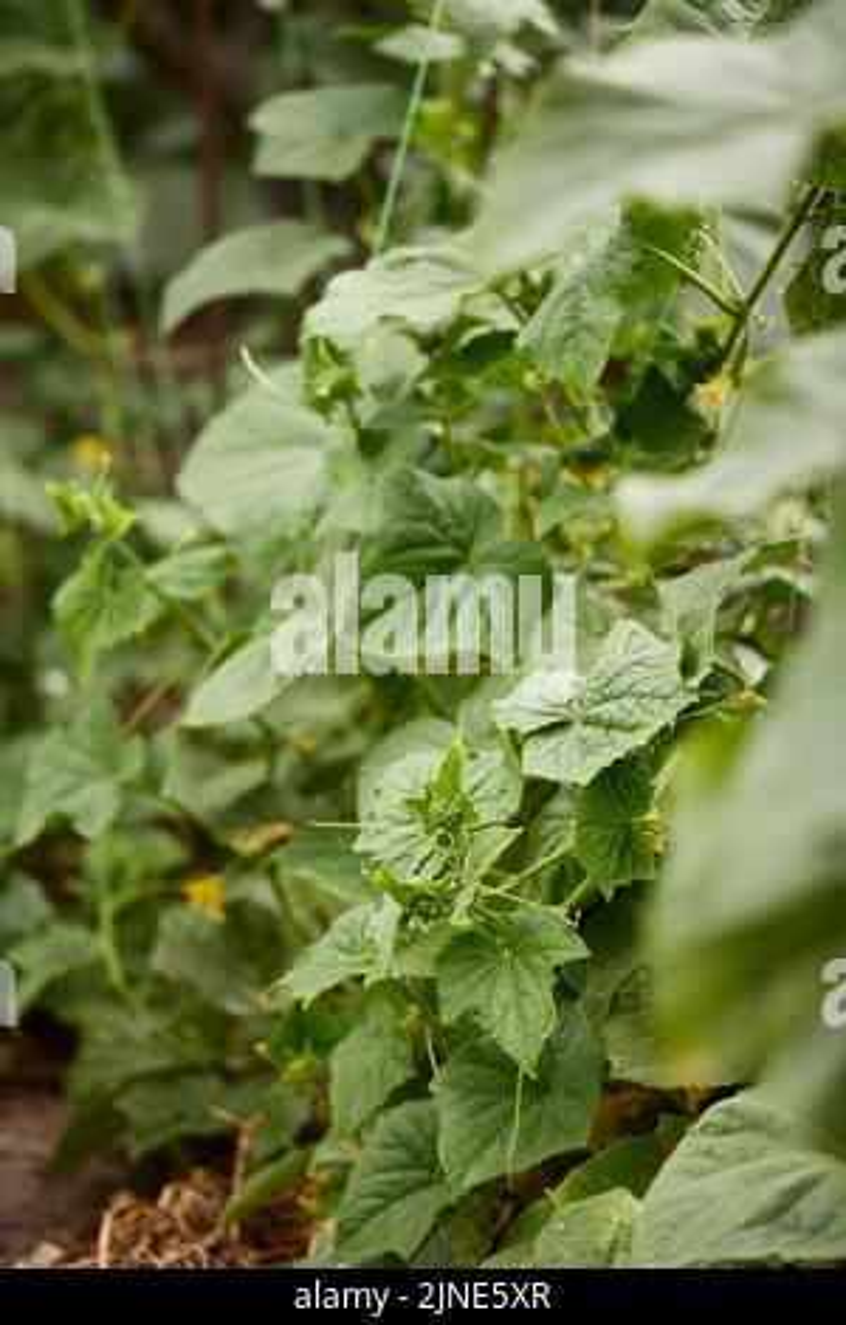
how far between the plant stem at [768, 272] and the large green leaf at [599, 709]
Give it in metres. ~0.29 m
